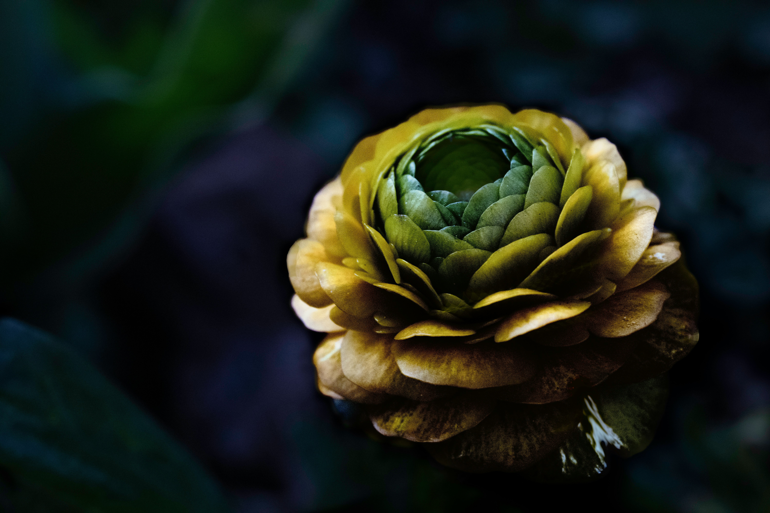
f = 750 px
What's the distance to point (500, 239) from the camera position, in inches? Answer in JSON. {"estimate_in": 5.1}
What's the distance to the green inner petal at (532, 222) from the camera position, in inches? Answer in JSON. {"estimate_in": 5.0}
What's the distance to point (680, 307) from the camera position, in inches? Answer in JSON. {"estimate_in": 5.2}
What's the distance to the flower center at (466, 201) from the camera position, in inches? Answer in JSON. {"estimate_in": 5.4}
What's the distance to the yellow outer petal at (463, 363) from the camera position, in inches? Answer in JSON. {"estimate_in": 4.8}
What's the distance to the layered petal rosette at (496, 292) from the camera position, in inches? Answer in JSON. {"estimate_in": 5.0}
